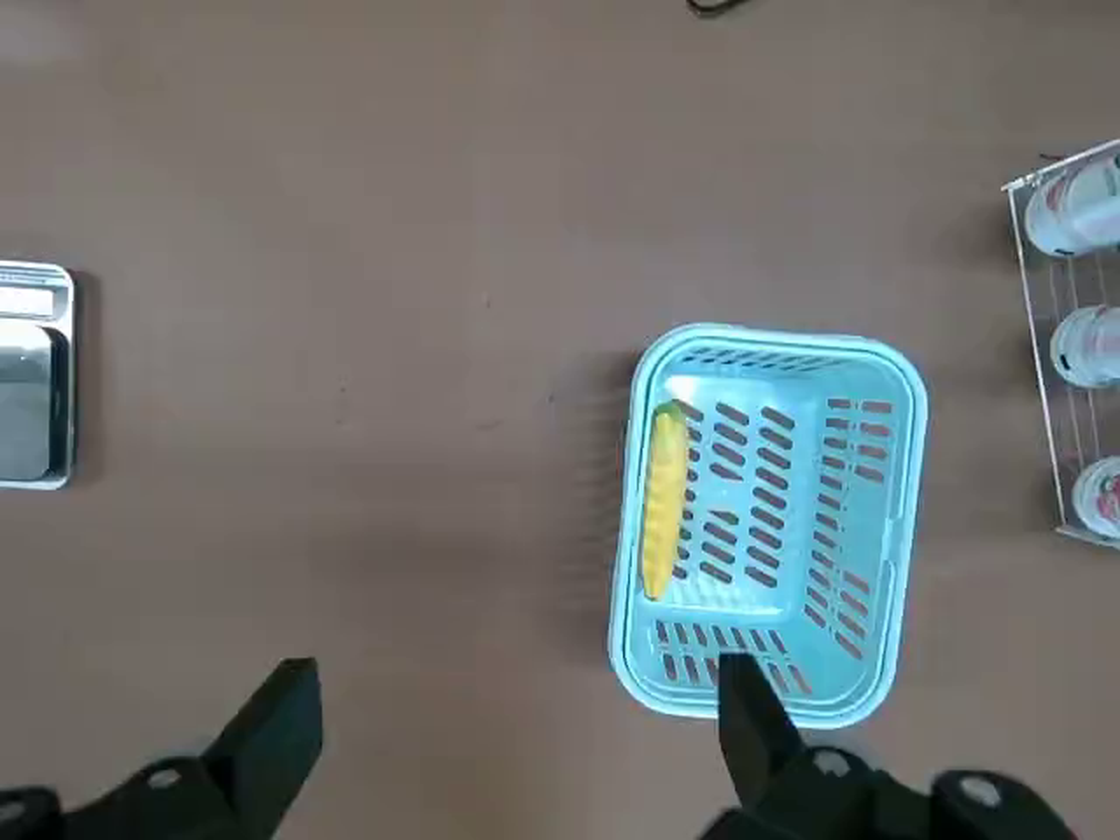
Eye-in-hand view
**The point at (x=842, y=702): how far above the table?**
Its height is 142 millimeters.

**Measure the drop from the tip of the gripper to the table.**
The drop is 465 millimeters.

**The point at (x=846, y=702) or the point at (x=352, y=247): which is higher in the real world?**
The point at (x=846, y=702) is higher.

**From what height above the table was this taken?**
The camera is at 618 millimeters.

